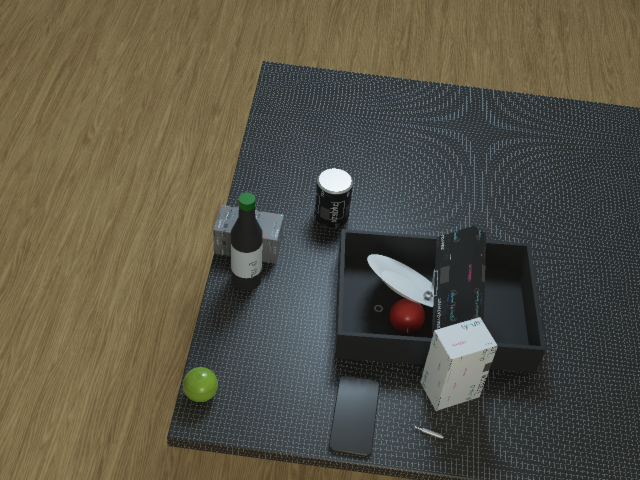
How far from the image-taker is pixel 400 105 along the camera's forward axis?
7.332ft

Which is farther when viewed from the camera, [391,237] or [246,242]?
[391,237]

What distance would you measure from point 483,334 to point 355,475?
1104mm

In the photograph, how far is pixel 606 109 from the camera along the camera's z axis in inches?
89.58

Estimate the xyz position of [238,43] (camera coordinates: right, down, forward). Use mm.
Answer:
(-337, -812, 3829)

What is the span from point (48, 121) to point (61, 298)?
847 millimetres

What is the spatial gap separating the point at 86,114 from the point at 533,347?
229.2cm

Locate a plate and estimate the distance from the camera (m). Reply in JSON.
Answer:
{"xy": [402, 279], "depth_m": 1.819}

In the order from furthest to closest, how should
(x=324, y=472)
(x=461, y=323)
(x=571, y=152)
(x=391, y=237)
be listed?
(x=324, y=472) > (x=571, y=152) > (x=391, y=237) > (x=461, y=323)

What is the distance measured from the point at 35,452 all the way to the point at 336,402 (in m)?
1.236

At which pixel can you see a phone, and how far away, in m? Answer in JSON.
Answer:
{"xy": [354, 416], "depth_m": 1.643}

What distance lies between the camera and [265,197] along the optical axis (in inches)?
78.75

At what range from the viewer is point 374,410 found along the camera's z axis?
1.654 meters

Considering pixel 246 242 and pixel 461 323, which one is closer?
pixel 461 323

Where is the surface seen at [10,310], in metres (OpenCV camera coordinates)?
(-0.955, 0.218, 2.857)

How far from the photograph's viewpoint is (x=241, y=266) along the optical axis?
69.74 inches

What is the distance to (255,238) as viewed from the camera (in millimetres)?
1724

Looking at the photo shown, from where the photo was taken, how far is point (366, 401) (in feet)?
5.465

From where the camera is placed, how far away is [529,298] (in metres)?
1.800
